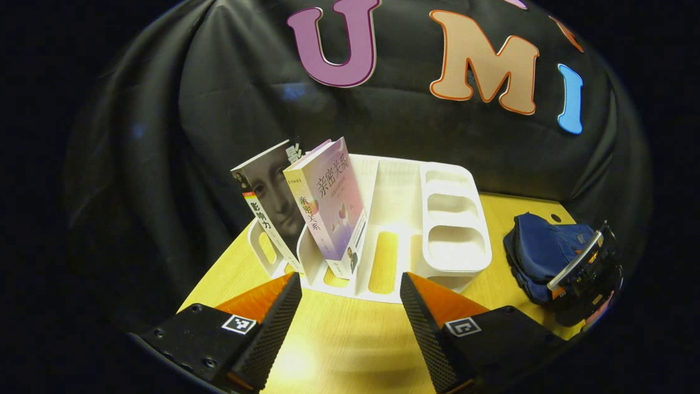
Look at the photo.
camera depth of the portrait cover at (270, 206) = 28.0 cm
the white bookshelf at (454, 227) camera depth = 25.5 cm
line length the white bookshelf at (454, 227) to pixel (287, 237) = 26.0 cm
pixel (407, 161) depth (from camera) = 37.4 cm
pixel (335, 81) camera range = 42.1 cm
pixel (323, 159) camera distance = 27.7 cm
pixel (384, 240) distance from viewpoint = 44.7 cm
